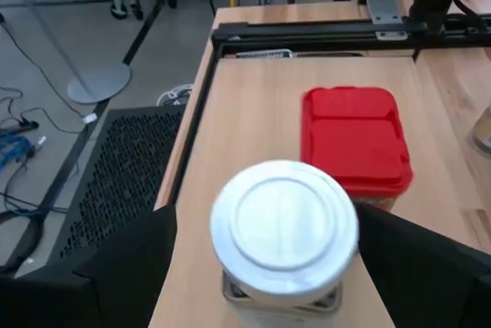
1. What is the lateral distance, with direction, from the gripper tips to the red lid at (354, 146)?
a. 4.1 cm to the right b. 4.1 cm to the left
a
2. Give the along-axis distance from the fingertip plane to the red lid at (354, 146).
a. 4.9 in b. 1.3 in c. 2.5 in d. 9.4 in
b
